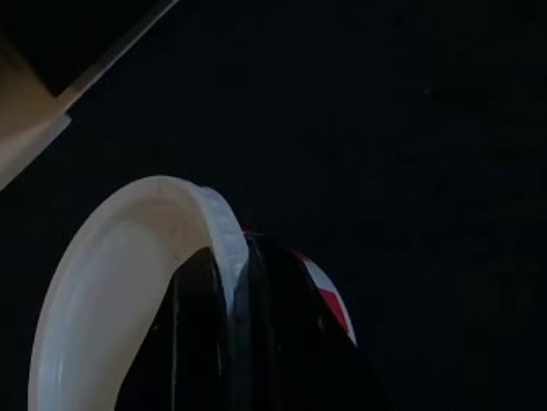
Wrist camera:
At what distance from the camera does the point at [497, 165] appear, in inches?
27.3 inches.
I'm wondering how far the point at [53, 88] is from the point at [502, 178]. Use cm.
46.4 centimetres.
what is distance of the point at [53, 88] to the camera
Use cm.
65.6 centimetres.
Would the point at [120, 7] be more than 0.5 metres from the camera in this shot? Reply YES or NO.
YES.
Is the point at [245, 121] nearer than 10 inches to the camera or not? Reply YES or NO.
NO.
